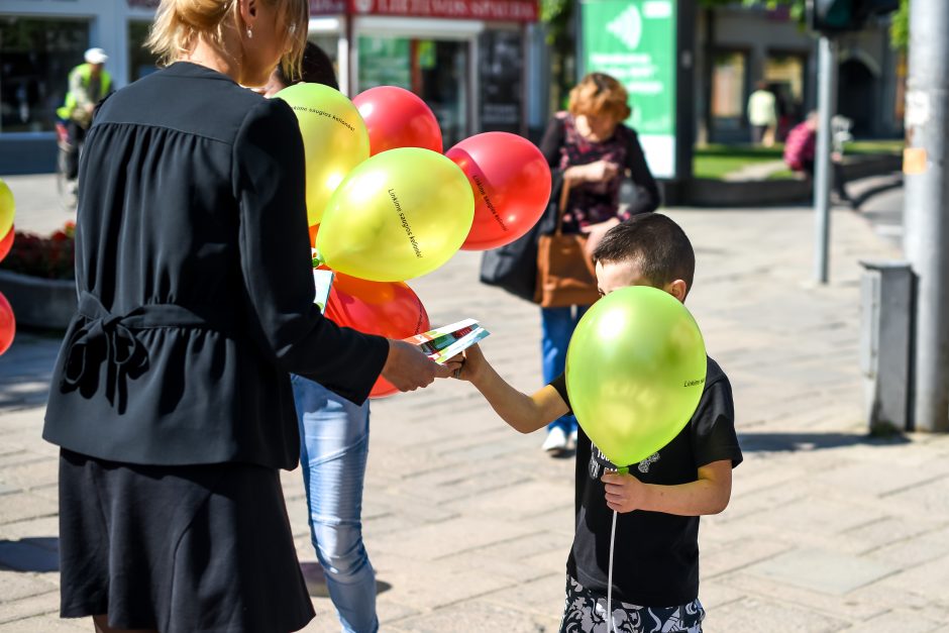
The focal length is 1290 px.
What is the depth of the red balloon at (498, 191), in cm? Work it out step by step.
Opposite edges: (493, 132), (493, 249)
Actual span ≈ 27.8 cm
Span in the image = 249 − 132 = 117 px
Depth = focal length × actual span ÷ span in the image = 1290 × 27.8 ÷ 117 = 306.5 cm
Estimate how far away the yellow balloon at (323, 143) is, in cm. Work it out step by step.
Opposite edges: (283, 88), (318, 224)
Actual span ≈ 29.7 cm
Span in the image = √((318 − 283)² + (224 − 88)²) = 140 px
Depth = focal length × actual span ÷ span in the image = 1290 × 29.7 ÷ 140 = 273.7 cm
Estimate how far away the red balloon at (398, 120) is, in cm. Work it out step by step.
Opposite edges: (354, 97), (442, 152)
Actual span ≈ 25.0 cm
Span in the image = √((442 − 354)² + (152 − 97)²) = 104 px
Depth = focal length × actual span ÷ span in the image = 1290 × 25.0 ÷ 104 = 310.1 cm
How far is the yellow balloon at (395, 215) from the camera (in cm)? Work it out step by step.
Opposite edges: (322, 215), (474, 215)
Actual span ≈ 30.5 cm
Span in the image = 474 − 322 = 152 px
Depth = focal length × actual span ÷ span in the image = 1290 × 30.5 ÷ 152 = 258.8 cm
